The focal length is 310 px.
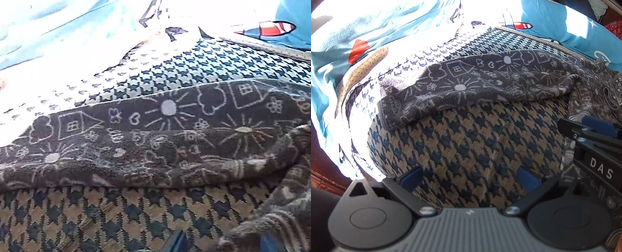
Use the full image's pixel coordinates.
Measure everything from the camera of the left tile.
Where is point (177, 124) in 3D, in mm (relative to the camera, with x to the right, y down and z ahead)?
(21, -2, 307)

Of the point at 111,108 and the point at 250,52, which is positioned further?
the point at 250,52

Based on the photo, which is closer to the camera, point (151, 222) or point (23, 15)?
point (151, 222)

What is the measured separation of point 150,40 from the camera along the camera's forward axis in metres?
0.532

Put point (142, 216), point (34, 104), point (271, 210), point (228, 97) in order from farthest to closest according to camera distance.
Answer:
point (34, 104)
point (228, 97)
point (142, 216)
point (271, 210)

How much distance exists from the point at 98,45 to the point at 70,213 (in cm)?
34.6

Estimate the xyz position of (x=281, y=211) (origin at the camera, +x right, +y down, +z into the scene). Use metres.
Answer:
(0.078, 0.053, 0.175)

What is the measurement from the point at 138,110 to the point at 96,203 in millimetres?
118

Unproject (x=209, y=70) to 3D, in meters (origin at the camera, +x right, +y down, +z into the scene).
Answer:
(0.069, -0.076, 0.405)

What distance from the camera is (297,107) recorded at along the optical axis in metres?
0.272

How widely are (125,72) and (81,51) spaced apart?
109 millimetres

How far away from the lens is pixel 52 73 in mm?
437

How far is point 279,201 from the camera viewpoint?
0.199 metres

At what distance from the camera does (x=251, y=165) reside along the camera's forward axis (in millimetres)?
230

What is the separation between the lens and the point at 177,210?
22.1 cm

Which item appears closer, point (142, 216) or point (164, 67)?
point (142, 216)

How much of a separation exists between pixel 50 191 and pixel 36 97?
0.181 m

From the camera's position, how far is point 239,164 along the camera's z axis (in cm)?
23.3

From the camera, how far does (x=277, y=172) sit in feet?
0.769

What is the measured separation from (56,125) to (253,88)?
204 mm

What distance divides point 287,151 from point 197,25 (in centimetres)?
39.2

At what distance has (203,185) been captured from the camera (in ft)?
0.780

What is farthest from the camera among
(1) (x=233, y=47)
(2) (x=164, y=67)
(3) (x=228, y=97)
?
(1) (x=233, y=47)
